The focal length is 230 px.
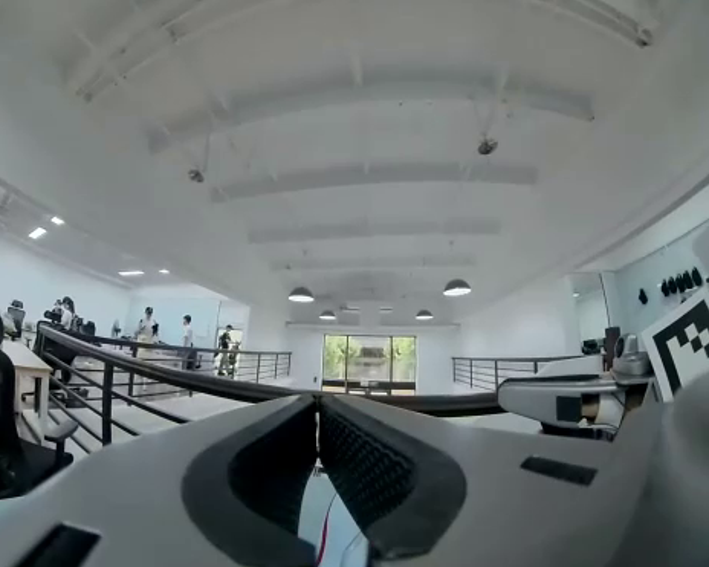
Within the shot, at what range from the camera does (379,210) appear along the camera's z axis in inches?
175.88

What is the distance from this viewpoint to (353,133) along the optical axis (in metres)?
2.77

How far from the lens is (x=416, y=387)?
7.74 m

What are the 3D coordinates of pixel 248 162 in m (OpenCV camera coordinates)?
(-1.546, -1.828, 2.985)

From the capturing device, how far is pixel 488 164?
125.67 inches

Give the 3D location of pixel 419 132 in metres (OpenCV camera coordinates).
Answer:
(0.905, -1.989, 2.733)

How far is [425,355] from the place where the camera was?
317.53 inches

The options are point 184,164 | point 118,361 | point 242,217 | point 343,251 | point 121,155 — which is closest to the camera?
point 118,361

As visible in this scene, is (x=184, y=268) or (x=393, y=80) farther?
(x=184, y=268)

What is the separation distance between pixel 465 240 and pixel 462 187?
1845 millimetres

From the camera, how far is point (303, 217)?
4672 millimetres

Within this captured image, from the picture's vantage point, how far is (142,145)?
218.2 cm

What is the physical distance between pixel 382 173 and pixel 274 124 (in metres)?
1.83

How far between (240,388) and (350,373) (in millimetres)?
7459

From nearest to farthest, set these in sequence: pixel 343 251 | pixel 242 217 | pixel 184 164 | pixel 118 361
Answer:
pixel 118 361, pixel 184 164, pixel 242 217, pixel 343 251

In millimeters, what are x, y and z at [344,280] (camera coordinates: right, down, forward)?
(-311, -96, 7343)

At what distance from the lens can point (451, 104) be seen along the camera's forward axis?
7.434 ft

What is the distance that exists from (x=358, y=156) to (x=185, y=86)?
8.013 ft

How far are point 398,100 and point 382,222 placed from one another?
2.84m

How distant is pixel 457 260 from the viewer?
600.8cm

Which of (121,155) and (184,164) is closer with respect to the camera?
(121,155)

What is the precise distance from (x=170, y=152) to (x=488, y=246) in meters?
6.76

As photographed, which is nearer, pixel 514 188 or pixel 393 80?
pixel 393 80
